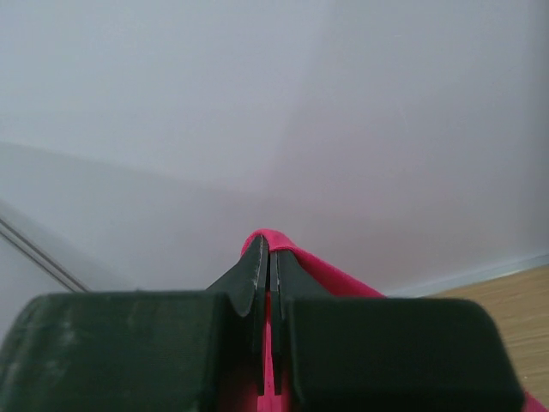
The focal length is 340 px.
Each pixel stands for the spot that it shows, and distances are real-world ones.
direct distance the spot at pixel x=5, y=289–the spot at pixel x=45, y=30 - 0.62 metres
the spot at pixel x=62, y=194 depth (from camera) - 0.77 metres
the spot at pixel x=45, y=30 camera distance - 0.56 metres
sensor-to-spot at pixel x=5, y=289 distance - 0.81 metres
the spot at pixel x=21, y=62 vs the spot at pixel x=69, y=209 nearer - the spot at pixel x=21, y=62
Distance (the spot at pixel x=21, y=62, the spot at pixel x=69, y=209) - 0.33 metres
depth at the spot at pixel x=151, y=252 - 0.84 metres
